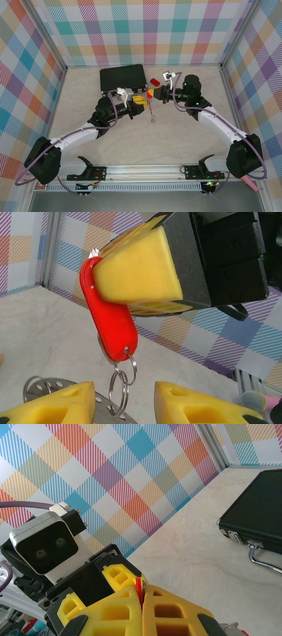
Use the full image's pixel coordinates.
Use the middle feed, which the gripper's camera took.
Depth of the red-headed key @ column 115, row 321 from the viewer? 10 centimetres, roughly.
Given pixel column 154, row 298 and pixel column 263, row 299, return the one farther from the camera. Pixel column 263, row 299 is further away.
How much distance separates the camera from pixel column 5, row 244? Roughly 60 centimetres.
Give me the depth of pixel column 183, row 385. 56 centimetres or so.
